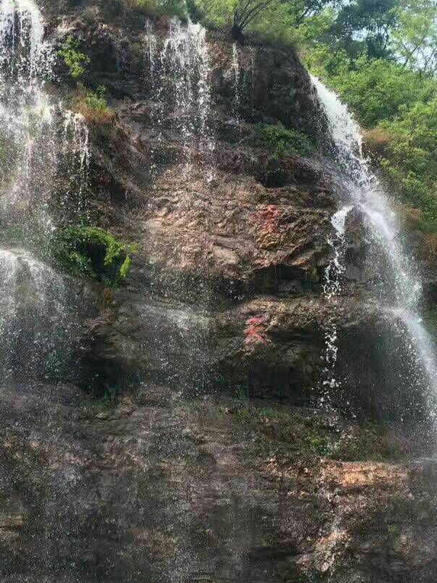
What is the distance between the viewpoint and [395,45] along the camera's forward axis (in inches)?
1136

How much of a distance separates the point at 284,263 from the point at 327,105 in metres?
8.35

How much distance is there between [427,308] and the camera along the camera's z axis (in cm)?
1651

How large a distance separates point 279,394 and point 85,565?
17.7 feet

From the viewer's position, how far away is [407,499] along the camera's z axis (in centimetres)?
1295

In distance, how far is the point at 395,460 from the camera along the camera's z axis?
545 inches

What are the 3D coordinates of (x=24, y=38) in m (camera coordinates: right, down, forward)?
(-5.37, -6.96, 18.41)

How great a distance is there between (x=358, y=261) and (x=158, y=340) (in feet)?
18.3

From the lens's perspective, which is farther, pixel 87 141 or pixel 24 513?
pixel 87 141

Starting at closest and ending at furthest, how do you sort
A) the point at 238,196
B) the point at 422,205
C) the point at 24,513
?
the point at 24,513
the point at 238,196
the point at 422,205

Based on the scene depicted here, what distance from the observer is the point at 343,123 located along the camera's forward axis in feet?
70.7

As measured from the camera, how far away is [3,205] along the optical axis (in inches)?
564

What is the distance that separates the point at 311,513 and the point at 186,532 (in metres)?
2.42

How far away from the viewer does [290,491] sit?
12.5m

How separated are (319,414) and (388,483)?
208 cm

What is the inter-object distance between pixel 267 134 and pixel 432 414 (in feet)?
29.5

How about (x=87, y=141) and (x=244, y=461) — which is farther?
(x=87, y=141)

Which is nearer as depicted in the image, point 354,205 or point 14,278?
point 14,278

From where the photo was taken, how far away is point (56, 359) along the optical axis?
12848mm

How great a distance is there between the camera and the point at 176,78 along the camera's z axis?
63.0ft

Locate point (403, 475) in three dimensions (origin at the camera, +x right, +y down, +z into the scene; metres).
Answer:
(3.73, 3.72, 13.21)

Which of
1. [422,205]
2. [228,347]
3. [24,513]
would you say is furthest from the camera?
[422,205]

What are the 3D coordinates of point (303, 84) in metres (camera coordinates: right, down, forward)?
(2.60, -6.32, 20.63)
